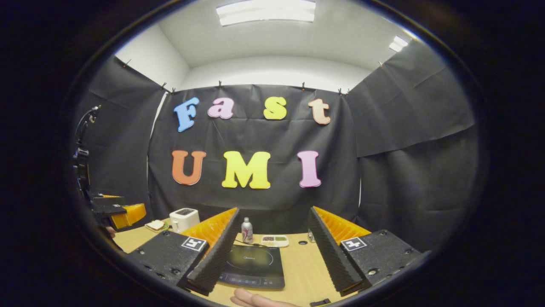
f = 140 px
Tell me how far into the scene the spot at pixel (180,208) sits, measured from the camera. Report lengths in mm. 887 mm
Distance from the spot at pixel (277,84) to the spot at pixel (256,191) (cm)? 123.7 cm
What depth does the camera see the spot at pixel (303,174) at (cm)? 102.0 cm
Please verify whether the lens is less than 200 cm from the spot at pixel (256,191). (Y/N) Y
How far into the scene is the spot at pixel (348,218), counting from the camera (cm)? 91.9 cm
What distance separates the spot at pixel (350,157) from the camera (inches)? 40.5 in
